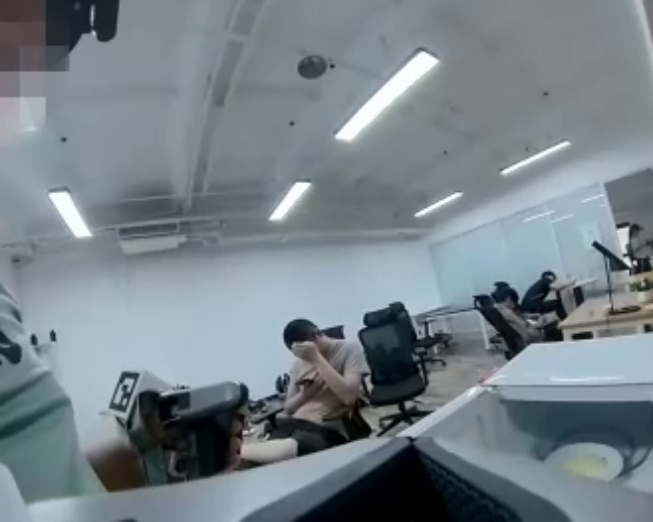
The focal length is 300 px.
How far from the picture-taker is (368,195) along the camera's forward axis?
6.112 m

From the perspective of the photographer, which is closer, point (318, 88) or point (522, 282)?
point (318, 88)

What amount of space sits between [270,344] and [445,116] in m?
4.625

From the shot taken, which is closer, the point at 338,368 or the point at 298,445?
the point at 298,445

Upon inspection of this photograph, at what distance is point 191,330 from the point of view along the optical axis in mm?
4889

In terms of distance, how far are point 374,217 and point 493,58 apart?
368.4cm

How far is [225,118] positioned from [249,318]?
3262mm

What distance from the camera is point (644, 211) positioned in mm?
3206

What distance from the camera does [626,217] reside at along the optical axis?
3491 mm

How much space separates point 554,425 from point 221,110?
3.517 metres

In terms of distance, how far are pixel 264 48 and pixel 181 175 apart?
209.1 centimetres

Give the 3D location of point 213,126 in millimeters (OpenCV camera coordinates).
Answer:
(-1244, -1426, 3195)

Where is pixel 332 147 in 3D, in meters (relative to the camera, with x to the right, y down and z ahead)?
(0.042, -1.681, 4.463)

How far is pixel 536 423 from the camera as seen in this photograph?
495 mm

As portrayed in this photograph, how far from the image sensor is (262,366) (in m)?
5.092

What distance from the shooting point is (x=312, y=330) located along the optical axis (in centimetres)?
170.0

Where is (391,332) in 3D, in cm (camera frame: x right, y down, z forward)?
(62.0, 69.6, 281.8)

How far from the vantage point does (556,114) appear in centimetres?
378.8

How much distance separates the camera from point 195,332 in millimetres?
4903

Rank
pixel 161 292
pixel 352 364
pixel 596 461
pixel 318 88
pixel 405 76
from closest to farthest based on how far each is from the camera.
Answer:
pixel 596 461 → pixel 352 364 → pixel 405 76 → pixel 318 88 → pixel 161 292

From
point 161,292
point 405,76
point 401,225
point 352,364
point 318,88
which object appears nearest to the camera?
point 352,364

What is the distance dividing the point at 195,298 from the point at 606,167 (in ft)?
23.456

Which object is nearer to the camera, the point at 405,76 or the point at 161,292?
the point at 405,76
